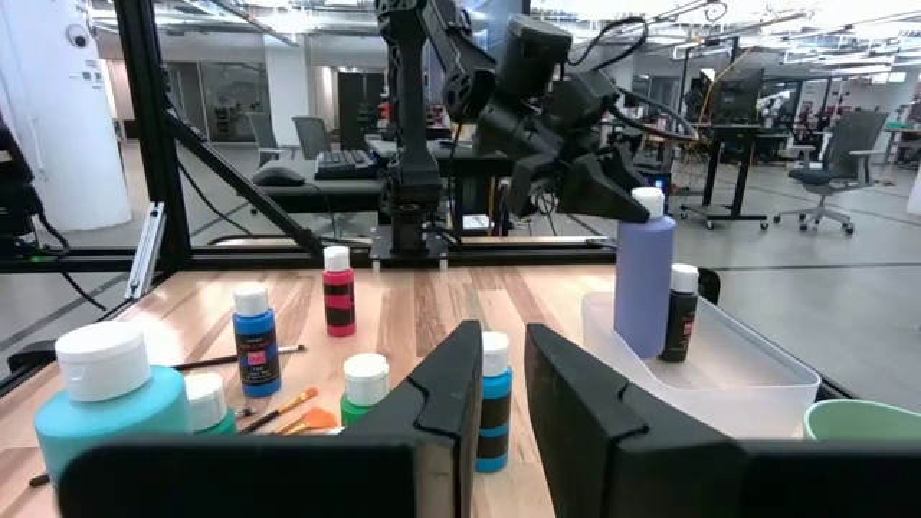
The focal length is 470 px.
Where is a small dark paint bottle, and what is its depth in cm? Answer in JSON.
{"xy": [682, 294], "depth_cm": 47.0}
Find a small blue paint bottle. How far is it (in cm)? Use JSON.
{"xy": [253, 317], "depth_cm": 40.3}
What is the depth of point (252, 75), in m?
4.54
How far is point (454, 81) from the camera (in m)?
0.53
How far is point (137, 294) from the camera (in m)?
0.63
